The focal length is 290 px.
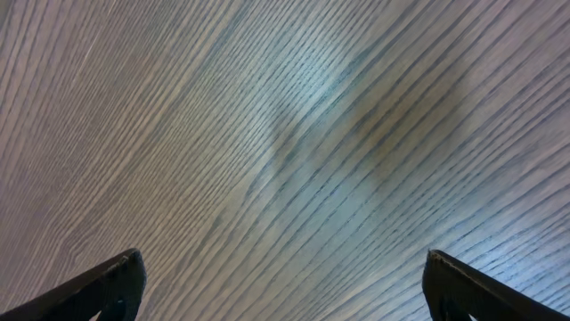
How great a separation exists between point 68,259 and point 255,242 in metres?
0.210

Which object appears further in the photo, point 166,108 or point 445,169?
point 166,108

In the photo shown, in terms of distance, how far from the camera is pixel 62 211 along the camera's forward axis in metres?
0.284

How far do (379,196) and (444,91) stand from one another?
0.081m

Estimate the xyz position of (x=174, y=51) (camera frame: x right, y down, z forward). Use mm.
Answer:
(-83, -83, 220)

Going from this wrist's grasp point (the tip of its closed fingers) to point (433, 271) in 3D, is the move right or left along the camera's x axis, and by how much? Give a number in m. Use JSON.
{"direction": "right", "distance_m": 0.047}

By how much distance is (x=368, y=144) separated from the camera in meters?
0.201

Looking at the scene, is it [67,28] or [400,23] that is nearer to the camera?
[400,23]

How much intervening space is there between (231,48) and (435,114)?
5.82 inches

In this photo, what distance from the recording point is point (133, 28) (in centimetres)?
22.4

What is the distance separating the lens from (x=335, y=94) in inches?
7.85

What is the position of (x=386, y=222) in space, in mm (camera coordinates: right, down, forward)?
(76, 46, 210)

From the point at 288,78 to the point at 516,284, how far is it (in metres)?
0.214

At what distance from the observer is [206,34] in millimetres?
212

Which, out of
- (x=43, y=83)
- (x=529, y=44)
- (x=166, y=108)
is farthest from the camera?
(x=43, y=83)

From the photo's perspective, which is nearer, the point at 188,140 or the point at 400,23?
the point at 400,23

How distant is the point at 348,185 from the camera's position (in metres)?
0.211

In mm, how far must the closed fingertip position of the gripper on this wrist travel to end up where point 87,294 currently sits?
53

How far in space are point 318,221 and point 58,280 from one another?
0.962 ft

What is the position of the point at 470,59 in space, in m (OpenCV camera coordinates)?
(0.116, -0.061, 0.176)

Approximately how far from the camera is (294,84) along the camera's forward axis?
0.671 ft

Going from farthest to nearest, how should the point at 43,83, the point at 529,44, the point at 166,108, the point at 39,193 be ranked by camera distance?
the point at 39,193 → the point at 43,83 → the point at 166,108 → the point at 529,44

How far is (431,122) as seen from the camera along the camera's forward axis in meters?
0.189

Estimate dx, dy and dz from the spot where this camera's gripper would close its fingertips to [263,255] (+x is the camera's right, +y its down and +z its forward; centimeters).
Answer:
(-1.6, 4.5, 14.6)

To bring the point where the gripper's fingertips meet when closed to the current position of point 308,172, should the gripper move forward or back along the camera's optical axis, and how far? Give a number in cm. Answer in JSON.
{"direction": "forward", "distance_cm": 12.1}

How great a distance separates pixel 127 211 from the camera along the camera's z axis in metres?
0.265

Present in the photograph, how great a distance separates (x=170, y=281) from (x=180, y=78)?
0.609 ft
